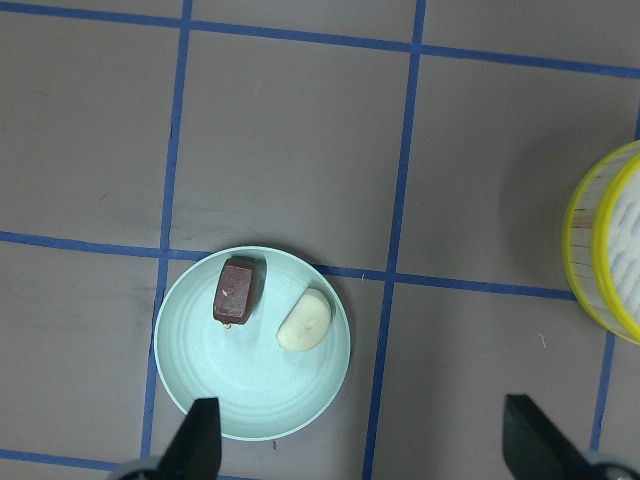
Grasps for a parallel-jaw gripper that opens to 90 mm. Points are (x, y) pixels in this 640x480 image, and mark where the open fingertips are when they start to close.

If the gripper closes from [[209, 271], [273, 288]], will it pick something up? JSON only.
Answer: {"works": true}

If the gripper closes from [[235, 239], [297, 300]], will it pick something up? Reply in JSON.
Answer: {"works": false, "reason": "slips"}

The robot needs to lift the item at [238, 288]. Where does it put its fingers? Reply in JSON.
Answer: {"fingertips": [[211, 285], [265, 297]]}

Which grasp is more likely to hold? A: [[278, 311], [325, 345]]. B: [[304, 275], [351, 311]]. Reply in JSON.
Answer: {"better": "A", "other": "slips"}

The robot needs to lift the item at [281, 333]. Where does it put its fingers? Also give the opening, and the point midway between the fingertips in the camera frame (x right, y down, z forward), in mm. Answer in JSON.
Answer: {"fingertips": [[283, 302], [333, 335]], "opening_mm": 62, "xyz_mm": [-16, 83, 479]}

